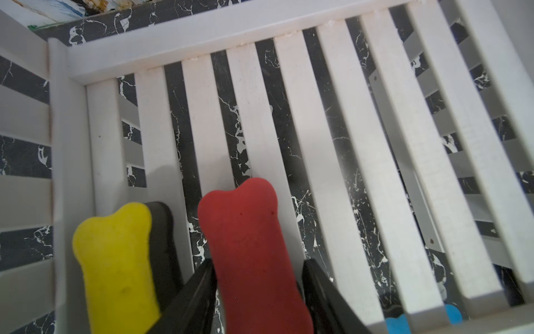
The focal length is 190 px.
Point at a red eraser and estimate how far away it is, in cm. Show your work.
Position in the image: (246, 228)
Opposite edges: (216, 274), (288, 254)
Apparent span = √((288 - 216)² + (274 - 254)²) = 75 px
Real span ≈ 3.2 cm
Depth = focal length · real span / apparent span = 190 · 3.2 / 75 = 8.1 cm
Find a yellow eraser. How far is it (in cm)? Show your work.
Position in the image: (115, 260)
Opposite edges: (83, 273), (150, 267)
Apparent span = √((150 - 83)² + (273 - 267)²) = 67 px
Real span ≈ 3.0 cm
Depth = focal length · real span / apparent span = 190 · 3.0 / 67 = 8.5 cm
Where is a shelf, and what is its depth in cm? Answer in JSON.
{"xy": [326, 145], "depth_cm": 10.8}
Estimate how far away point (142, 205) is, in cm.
8.9
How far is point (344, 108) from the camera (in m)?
0.112
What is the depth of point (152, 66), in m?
0.116
